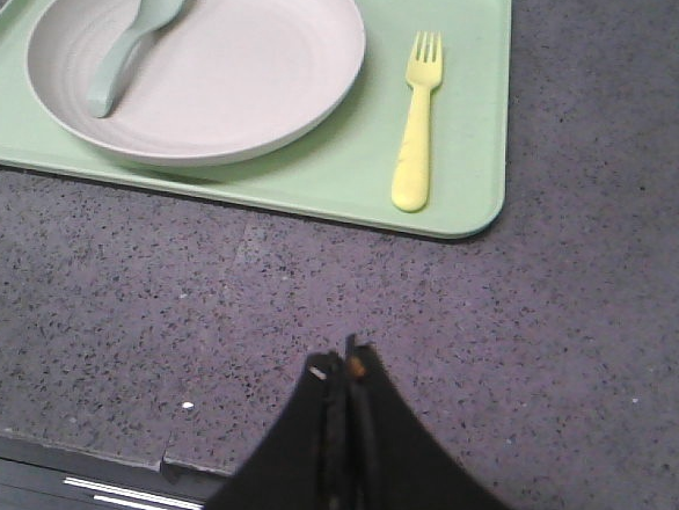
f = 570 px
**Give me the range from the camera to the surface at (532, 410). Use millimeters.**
about 280 mm

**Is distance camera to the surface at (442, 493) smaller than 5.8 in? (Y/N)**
Y

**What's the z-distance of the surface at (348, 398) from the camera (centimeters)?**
about 9 cm

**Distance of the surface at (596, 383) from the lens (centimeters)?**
about 29 cm

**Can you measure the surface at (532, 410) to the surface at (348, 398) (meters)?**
about 0.21 m

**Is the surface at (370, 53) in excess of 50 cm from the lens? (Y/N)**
N

